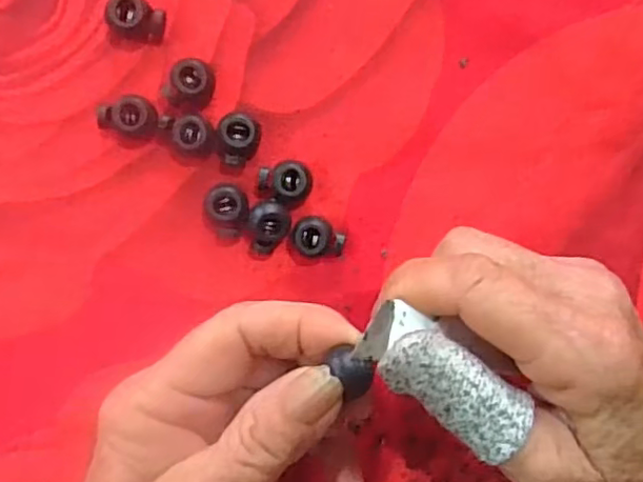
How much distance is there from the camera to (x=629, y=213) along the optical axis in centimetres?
24.2

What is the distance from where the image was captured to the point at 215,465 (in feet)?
0.596

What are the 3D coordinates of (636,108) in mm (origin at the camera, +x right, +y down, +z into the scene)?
(123, -52, 239)

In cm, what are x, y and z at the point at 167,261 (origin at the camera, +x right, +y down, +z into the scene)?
(-5.6, 0.7, 24.2)

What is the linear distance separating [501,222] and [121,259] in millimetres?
143

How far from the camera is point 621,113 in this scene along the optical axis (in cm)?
23.9

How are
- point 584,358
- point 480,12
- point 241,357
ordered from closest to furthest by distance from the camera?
point 584,358
point 241,357
point 480,12

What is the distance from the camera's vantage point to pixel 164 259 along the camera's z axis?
9.51 inches

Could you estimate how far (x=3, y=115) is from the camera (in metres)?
0.234

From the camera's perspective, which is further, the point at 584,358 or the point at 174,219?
the point at 174,219

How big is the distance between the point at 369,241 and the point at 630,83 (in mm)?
120

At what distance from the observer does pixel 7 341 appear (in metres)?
0.241

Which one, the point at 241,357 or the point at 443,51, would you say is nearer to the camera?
the point at 241,357

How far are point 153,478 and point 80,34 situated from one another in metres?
0.154

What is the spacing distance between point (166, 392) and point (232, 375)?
0.019 m

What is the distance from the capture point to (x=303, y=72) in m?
0.238

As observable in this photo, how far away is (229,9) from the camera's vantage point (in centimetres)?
23.6

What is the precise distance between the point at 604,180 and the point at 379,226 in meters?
0.091

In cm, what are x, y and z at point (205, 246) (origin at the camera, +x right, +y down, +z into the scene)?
(-4.3, 0.2, 24.1)

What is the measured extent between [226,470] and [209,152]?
0.114 meters

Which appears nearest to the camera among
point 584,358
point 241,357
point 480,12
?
point 584,358

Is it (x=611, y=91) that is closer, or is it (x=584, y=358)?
(x=584, y=358)

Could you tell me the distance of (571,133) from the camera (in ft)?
0.786
